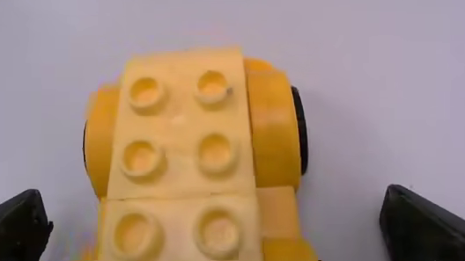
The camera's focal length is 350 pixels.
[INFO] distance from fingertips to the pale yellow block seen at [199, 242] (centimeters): 3.3
